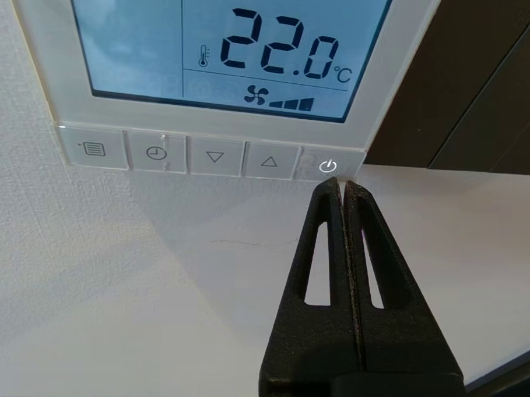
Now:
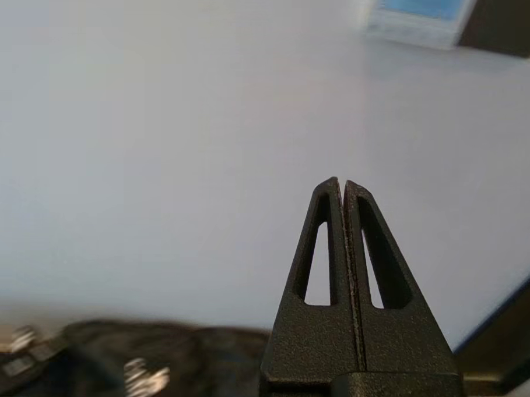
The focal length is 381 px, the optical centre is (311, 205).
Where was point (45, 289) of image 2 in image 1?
out of view
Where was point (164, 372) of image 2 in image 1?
out of view
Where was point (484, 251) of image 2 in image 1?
hidden
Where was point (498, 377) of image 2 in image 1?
out of view
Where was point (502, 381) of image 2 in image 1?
out of view
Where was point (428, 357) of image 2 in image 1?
on the gripper
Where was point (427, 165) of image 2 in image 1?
hidden
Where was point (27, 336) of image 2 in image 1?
out of view
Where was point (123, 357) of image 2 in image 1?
out of view
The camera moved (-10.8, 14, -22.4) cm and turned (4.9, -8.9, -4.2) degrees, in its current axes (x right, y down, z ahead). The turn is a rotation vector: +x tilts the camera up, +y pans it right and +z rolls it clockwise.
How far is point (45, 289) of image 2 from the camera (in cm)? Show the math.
Match in image 1: out of view, so can't triangulate
Depth ≈ 63.6 cm
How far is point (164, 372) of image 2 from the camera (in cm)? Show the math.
Match in image 1: out of view, so can't triangulate
Depth ≈ 64.3 cm
